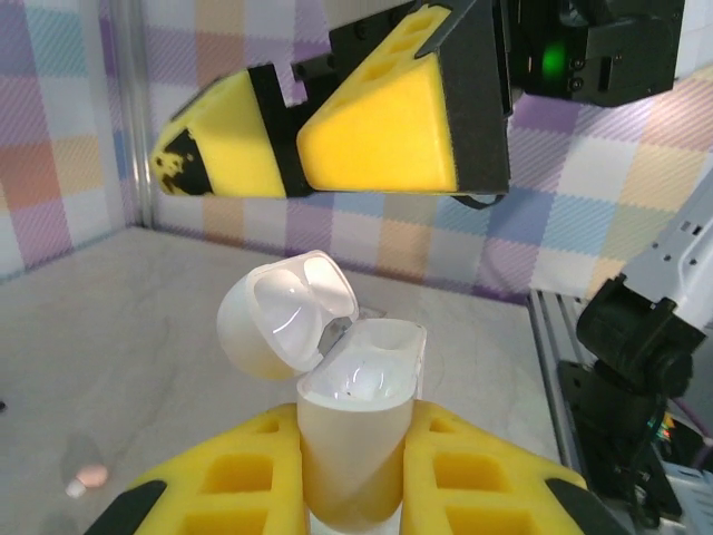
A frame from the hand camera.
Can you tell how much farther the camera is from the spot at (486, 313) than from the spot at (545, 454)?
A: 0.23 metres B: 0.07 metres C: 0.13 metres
A
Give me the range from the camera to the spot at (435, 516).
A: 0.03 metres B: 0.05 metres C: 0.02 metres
B
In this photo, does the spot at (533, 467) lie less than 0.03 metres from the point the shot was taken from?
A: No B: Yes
A
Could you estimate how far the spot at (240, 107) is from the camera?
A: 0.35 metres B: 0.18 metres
B
